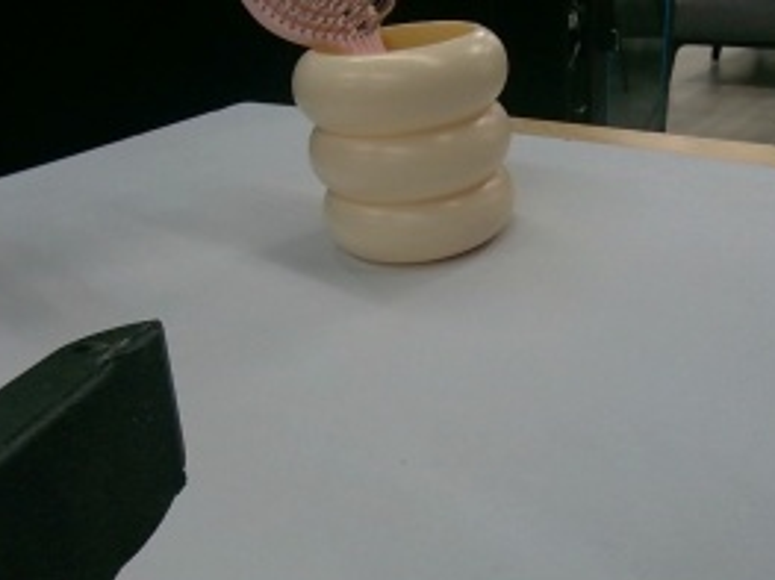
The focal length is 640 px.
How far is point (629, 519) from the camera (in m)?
0.179
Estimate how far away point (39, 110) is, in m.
0.769
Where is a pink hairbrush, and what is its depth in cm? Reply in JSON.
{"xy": [310, 30], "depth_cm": 30.0}
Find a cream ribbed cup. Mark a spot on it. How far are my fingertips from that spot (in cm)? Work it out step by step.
Where the fingertips would meet: pixel (500, 390), depth ≈ 11.2 cm
Cream ribbed cup: pixel (402, 107), depth ≈ 27.6 cm
Ahead = object depth − fingertip depth = 27.6 − 11.2 = 16.4 cm
Right of the fingertips ≈ -2.9 cm
Down from the fingertips ≈ -11.3 cm
Distance = √(ahead² + right² + down²) = √(16.4² + (-2.9)² + (-11.3)²) = 20.1 cm
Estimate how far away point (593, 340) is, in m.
0.253
